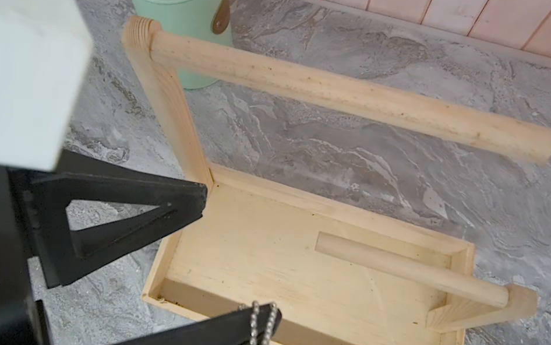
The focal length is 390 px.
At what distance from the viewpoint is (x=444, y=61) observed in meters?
0.532

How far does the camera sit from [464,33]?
54.9 cm

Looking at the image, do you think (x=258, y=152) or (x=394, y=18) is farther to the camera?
(x=394, y=18)

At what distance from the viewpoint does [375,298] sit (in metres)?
0.413

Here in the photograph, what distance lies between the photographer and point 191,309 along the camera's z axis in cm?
40.5

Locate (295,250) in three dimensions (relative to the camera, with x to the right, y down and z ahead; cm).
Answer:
(1.9, 8.0, 43.2)

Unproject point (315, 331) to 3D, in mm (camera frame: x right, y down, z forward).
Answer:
(39, 153, 400)

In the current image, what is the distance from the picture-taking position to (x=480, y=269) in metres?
0.428

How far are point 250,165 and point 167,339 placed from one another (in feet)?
1.223

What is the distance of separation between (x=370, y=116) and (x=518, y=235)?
0.320 m

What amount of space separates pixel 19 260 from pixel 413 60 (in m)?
0.524

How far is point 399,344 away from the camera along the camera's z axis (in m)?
0.397

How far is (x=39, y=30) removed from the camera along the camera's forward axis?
57 mm

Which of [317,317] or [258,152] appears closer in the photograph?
[317,317]

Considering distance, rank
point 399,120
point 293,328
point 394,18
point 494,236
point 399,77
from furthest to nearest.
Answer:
1. point 394,18
2. point 399,77
3. point 494,236
4. point 293,328
5. point 399,120

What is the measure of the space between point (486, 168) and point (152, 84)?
0.396 metres

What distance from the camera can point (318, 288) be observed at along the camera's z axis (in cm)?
41.6

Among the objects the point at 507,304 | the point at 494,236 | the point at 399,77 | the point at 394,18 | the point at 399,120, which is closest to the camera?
the point at 399,120

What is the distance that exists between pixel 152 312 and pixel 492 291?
316 mm

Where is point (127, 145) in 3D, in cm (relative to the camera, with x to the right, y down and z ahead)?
(-18.8, -3.1, 48.2)

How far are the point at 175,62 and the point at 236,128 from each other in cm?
26.5

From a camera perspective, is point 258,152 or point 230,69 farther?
point 258,152

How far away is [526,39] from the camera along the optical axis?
0.525 m
